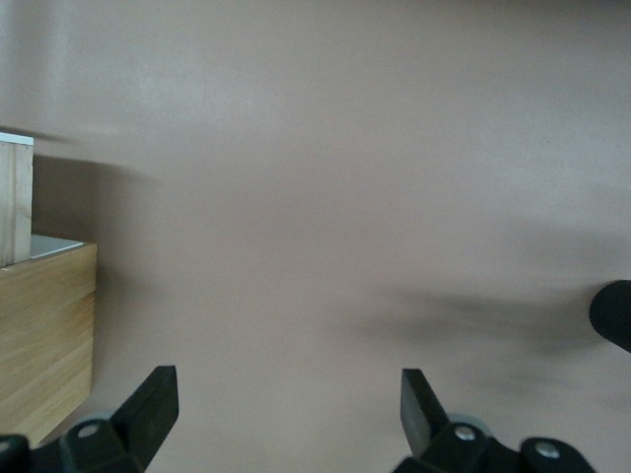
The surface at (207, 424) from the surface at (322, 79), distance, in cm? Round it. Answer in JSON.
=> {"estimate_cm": 56}
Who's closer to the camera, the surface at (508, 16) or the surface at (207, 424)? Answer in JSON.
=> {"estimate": "surface at (508, 16)"}
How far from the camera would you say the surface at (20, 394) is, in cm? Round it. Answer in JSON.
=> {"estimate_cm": 46}
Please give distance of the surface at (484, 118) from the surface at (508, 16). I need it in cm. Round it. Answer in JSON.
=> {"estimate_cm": 13}
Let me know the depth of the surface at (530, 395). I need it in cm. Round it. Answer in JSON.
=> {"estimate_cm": 58}
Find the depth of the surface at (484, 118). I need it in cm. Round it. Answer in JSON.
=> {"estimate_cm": 52}
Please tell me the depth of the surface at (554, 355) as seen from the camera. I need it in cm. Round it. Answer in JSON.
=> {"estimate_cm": 57}
